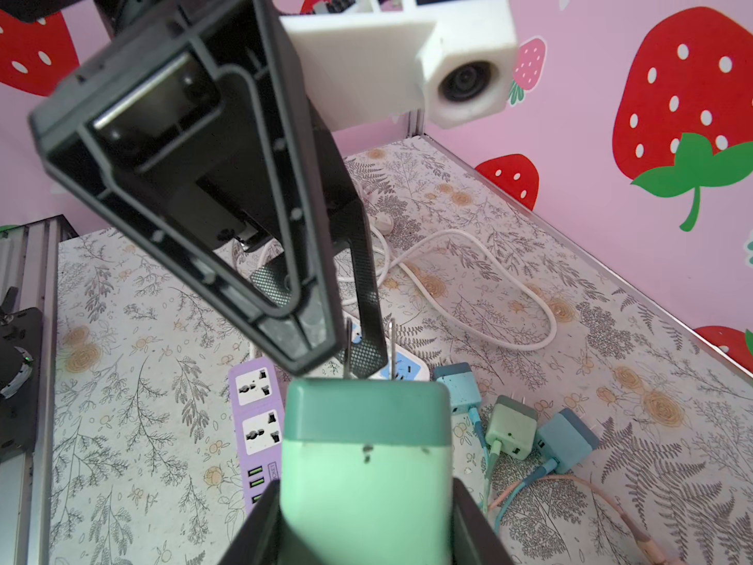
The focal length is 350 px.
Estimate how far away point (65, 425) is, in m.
0.378
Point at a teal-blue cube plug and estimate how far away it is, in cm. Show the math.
Pixel: (566, 441)
Opposite edges: (544, 457), (584, 424)
Apparent span = sqrt((584 - 544)^2 + (457 - 424)^2) = 52 px
True span ≈ 5.0 cm
Depth = focal length * true span / apparent span = 350 * 5.0 / 52 = 33.7 cm
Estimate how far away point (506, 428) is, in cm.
34.2
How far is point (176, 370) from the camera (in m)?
0.419
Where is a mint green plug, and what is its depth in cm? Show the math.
Pixel: (367, 443)
Opposite edges: (280, 489), (451, 495)
Apparent span = sqrt((451 - 280)^2 + (495 - 489)^2) = 171 px
True span ≈ 3.9 cm
Depth = focal length * true span / apparent span = 350 * 3.9 / 171 = 8.0 cm
